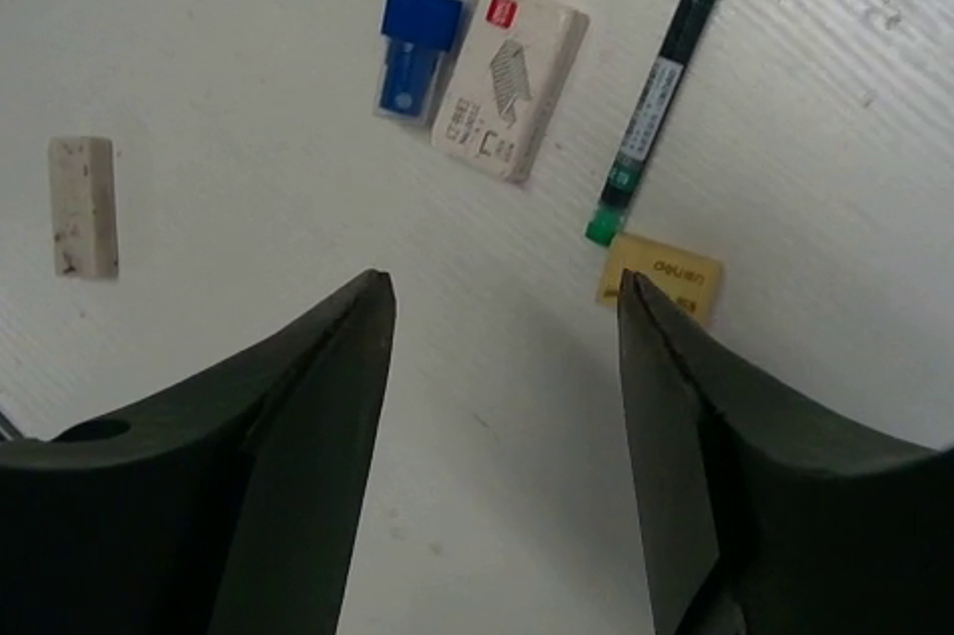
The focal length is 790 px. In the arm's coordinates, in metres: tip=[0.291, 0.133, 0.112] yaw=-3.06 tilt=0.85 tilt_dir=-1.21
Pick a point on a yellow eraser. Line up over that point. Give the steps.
Yellow eraser: at (686, 275)
Spot straight below the gripper: (609, 233)
Offset right in the picture ≈ 0.024 m
Offset up in the picture ≈ -0.011 m
Picture right, in the arm's axes = (cos(yaw), sin(yaw)) = (cos(-3.06), sin(-3.06)) = (-0.997, -0.082)
Picture up, in the arm's axes = (-sin(yaw), cos(yaw)) = (0.082, -0.997)
Move = offset right × picture right + offset up × picture up = 0.024 × (-0.997, -0.082) + (-0.011) × (0.082, -0.997) = (-0.025, 0.009) m
Target = tip + move = (0.291, 0.133) + (-0.025, 0.009) = (0.266, 0.142) m
Length of the move = √((-0.025)² + 0.009²) = 0.027 m
Lined up to begin with (within 0.02 m)? 0.027 ≥ 0.02, so no
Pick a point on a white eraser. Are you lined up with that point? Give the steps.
White eraser: at (522, 45)
Spot straight below the gripper: (609, 233)
Offset right in the picture ≈ -0.025 m
Offset up in the picture ≈ 0.055 m
Picture right, in the arm's axes = (cos(yaw), sin(yaw)) = (cos(-3.06), sin(-3.06)) = (-0.997, -0.082)
Picture up, in the arm's axes = (-sin(yaw), cos(yaw)) = (0.082, -0.997)
Move = offset right × picture right + offset up × picture up = -0.025 × (-0.997, -0.082) + 0.055 × (0.082, -0.997) = (0.029, -0.053) m
Target = tip + move = (0.291, 0.133) + (0.029, -0.053) = (0.320, 0.080) m
Length of the move = √(0.029² + (-0.053)²) = 0.060 m
Lined up (within 0.02 m)? 0.060 ≥ 0.02, so no
